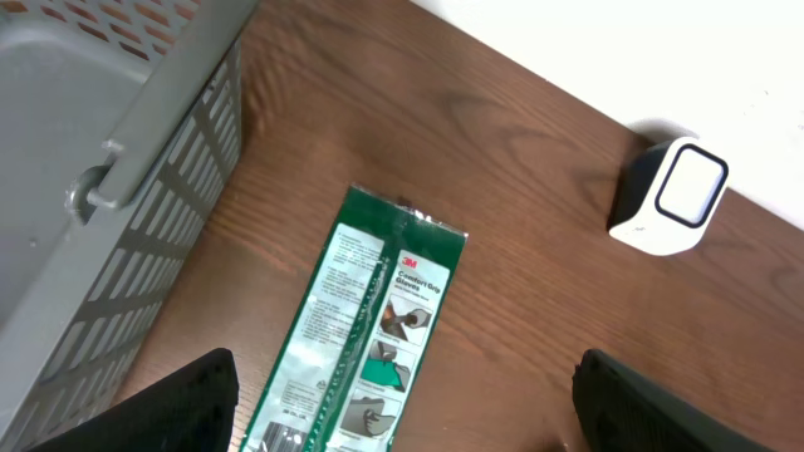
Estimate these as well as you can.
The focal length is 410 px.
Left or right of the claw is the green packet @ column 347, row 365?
Left

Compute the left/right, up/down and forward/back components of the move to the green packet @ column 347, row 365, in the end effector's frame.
Left by 2.2 inches, down by 8.8 inches, forward by 8.8 inches

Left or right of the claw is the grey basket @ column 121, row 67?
Left

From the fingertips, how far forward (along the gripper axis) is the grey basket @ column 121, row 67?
12.9 inches

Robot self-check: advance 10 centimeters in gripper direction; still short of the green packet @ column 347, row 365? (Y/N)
Y

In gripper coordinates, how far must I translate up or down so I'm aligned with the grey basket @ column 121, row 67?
Up by 1.6 inches

